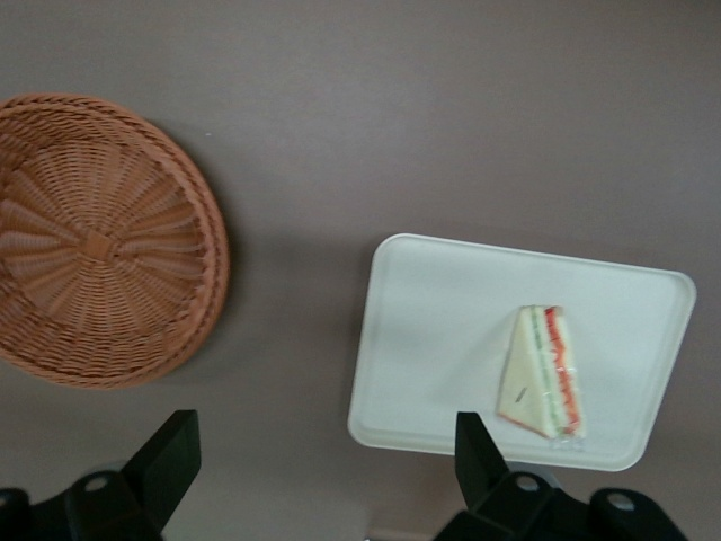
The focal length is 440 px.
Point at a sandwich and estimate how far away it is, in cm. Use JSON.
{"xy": [543, 373], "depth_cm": 46.2}
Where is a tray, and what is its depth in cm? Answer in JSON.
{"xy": [428, 338], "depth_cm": 51.3}
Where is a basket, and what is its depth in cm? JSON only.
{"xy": [96, 242], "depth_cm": 46.5}
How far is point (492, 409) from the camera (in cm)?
54.0
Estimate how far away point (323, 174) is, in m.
0.466
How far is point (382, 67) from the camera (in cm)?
44.3
